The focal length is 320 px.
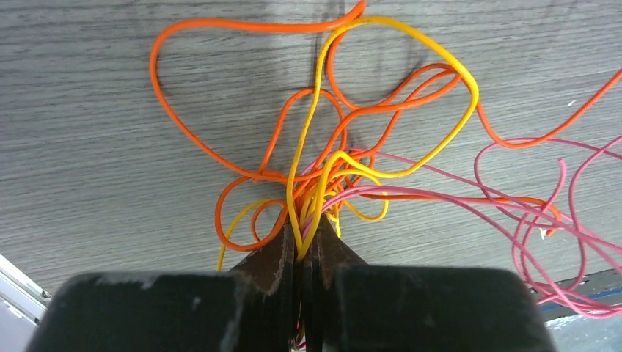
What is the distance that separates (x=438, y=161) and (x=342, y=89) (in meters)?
0.069

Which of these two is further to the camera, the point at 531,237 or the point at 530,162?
the point at 531,237

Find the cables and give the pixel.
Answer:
[323, 147]

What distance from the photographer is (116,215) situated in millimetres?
137

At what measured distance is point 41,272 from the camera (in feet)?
0.494

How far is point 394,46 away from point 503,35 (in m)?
0.045

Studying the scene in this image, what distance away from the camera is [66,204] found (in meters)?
0.128

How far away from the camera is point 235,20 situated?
0.096m

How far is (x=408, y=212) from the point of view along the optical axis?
182mm

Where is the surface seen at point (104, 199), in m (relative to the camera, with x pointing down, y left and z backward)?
(0.009, 0.086, -0.130)

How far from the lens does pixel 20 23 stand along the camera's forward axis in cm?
8.6

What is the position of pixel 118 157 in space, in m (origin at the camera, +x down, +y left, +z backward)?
(-0.007, 0.073, -0.119)

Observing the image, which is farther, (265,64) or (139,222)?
(139,222)

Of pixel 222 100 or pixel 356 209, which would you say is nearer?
pixel 222 100

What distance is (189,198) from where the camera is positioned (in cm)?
14.0

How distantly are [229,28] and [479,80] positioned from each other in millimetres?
101

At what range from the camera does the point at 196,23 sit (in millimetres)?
93

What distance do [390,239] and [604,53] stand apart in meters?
0.135
